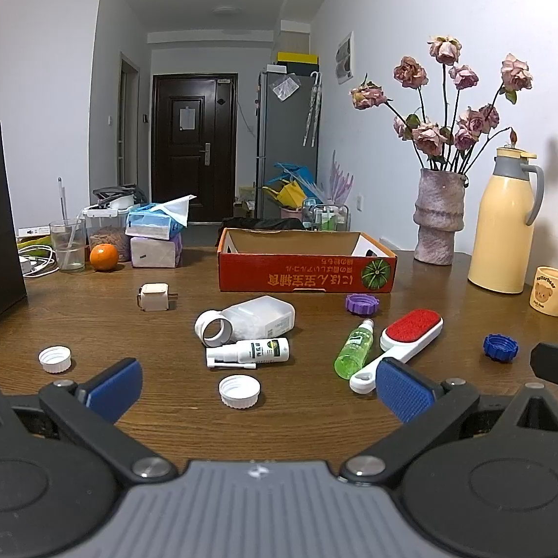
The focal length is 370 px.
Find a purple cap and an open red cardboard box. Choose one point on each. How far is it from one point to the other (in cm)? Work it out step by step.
Purple cap: pixel (361, 305), depth ~ 56.1 cm
Open red cardboard box: pixel (306, 272), depth ~ 64.9 cm
Difference in the image plane ~ 9.2 cm
Depth difference = 64.9 - 56.1 = 8.8 cm
Straight-line distance = sqrt(difference in the image plane**2 + depth difference**2) = sqrt(9.2**2 + 8.8**2) = 12.7 cm
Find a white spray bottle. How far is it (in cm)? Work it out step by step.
Location: (250, 353)
Edges: (205, 358), (290, 351)
Size in the image = sqrt((290 - 205)**2 + (358 - 351)**2) = 85 px
Real size ~ 10.0 cm
Depth = focal length * real size / size in the image = 370 * 10.0 / 85 = 43.5 cm
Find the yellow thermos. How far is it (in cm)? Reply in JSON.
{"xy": [505, 228], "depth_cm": 64.3}
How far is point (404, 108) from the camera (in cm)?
151.7
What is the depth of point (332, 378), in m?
0.404
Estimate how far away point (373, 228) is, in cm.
200.6
